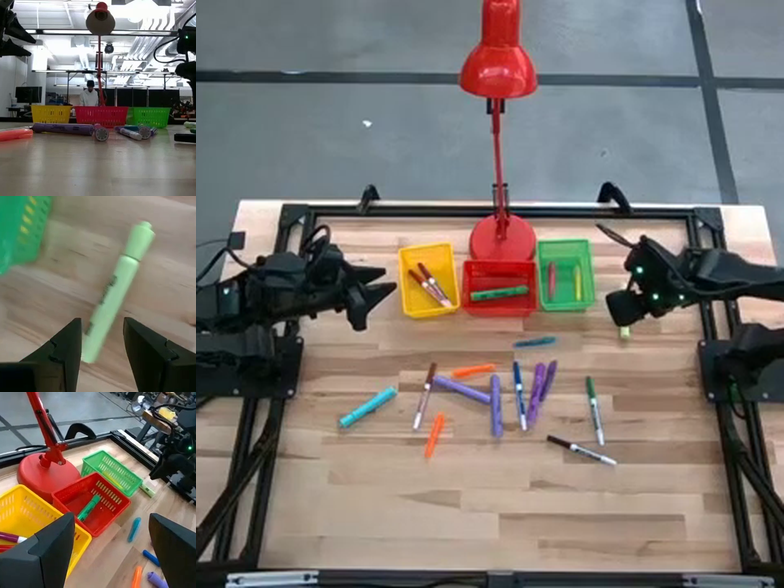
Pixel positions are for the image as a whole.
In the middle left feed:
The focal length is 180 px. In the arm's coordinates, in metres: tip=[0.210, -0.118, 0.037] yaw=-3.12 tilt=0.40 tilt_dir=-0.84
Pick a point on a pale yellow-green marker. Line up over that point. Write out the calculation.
Pale yellow-green marker: pixel (114, 291)
Going straight down, the gripper lands at: (112, 314)
Offset right in the picture ~ 0.001 m
Offset up in the picture ~ 0.018 m
Picture right, in the arm's axes = (cos(yaw), sin(yaw)) = (cos(-3.12), sin(-3.12)) = (-1.000, -0.022)
Picture up, in the arm's axes = (-sin(yaw), cos(yaw)) = (0.022, -1.000)
Move = offset right * picture right + offset up * picture up = 0.001 * (-1.000, -0.022) + 0.018 * (0.022, -1.000) = (-0.001, -0.018) m
Goal = tip + move = (0.210, -0.118) + (-0.001, -0.018) = (0.209, -0.136) m
Length of the move = sqrt((-0.001)**2 + (-0.018)**2) = 0.018 m
Lined up already (within 0.02 m)? 0.018 < 0.02, so yes
